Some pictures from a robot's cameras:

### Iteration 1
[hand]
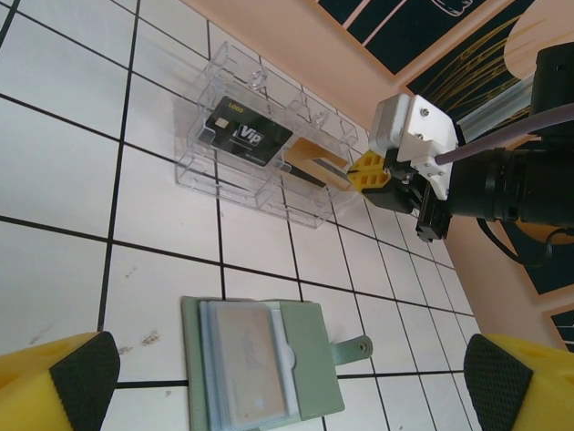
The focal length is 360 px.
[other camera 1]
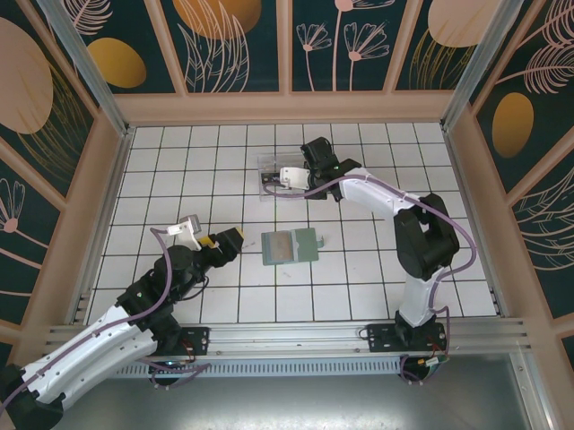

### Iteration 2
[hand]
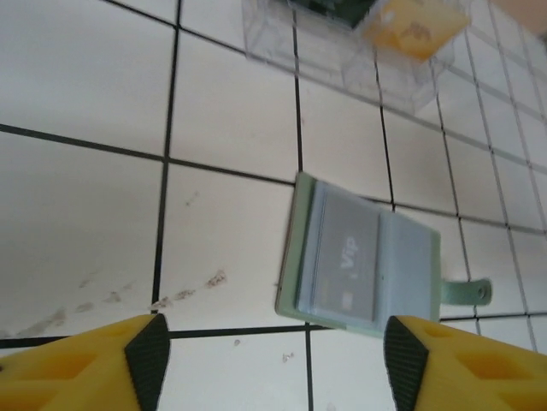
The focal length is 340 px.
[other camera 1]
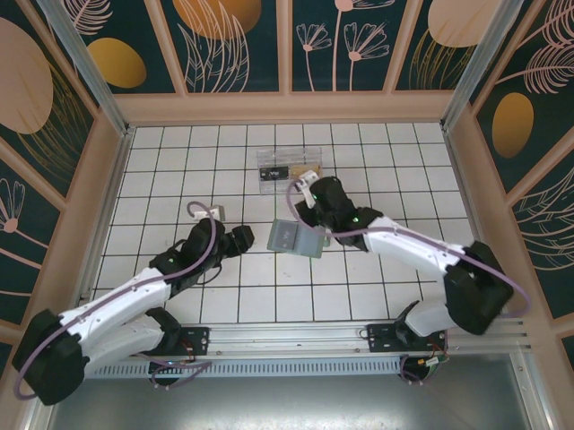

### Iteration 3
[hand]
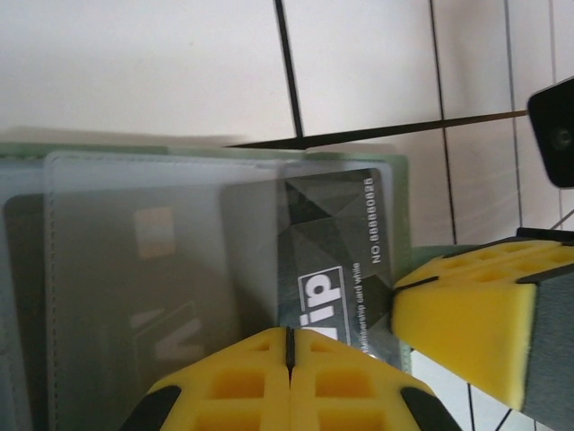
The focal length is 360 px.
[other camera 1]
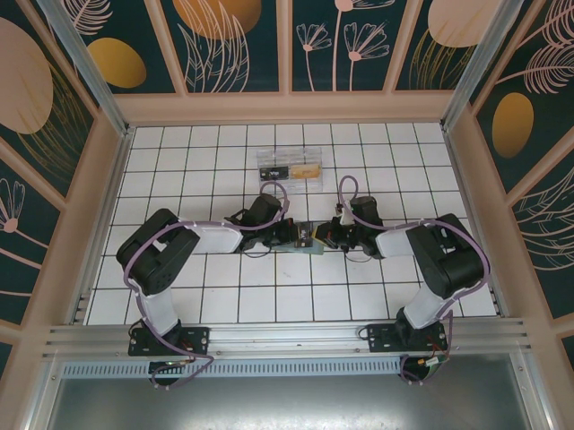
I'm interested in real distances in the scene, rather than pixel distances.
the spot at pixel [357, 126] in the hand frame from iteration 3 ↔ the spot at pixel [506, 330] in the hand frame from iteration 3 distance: 8.6 centimeters.
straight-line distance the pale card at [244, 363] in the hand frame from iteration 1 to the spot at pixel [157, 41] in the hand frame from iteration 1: 37.0 centimeters.
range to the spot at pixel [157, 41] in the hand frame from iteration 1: 42.3 centimeters.
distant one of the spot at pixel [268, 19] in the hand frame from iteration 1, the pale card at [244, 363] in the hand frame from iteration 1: The spot at pixel [268, 19] in the hand frame from iteration 1.
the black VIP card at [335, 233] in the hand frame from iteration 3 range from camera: 10.6 centimeters.
